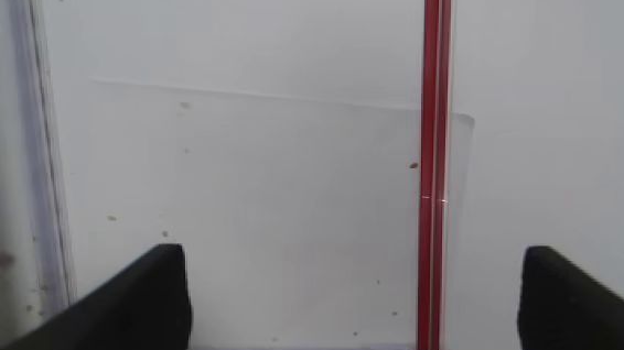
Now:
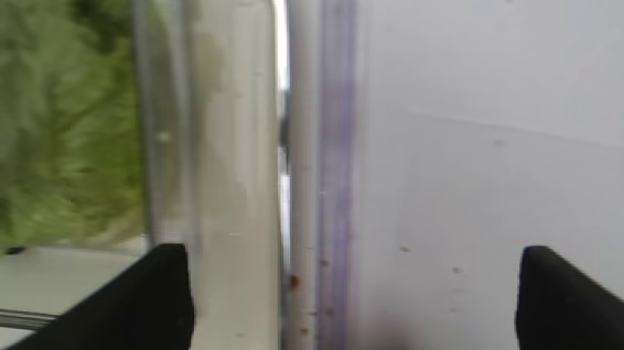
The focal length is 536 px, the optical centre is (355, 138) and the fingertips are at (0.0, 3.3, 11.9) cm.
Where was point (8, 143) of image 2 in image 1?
out of view
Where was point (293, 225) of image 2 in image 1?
out of view
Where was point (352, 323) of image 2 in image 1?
[71, 294]
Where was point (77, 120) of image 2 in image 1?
out of view
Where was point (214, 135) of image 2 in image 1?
out of view
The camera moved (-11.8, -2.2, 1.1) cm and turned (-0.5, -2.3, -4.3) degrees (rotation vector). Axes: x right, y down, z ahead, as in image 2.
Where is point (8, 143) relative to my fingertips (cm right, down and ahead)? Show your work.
In image 1: out of view, so can't triangulate
Depth by eye ≈ 19.4 cm
Right of the camera ≈ -12.4 cm
Down from the camera ≈ 0.2 cm
From the fingertips = (right, down, depth) - fingertips = (-12.4, 0.2, 19.4) - (0.0, 3.3, 11.9) = (-12.4, -3.1, 7.5) cm
Between the fingers? no
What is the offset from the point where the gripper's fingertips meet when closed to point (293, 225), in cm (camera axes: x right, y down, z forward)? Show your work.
In image 1: out of view, so can't triangulate
Depth by eye ≈ 22.7 cm
Right of the camera = (x - centre x) × depth / focal length = (293 - 355) × 22.7 / 536 = -2.6 cm
Down from the camera = (y - centre y) × depth / focal length = (225 - 138) × 22.7 / 536 = 3.7 cm
From the fingertips = (right, down, depth) - fingertips = (-2.6, 3.7, 22.7) - (0.0, 3.3, 11.9) = (-2.6, 0.4, 10.8) cm
Between the fingers? no
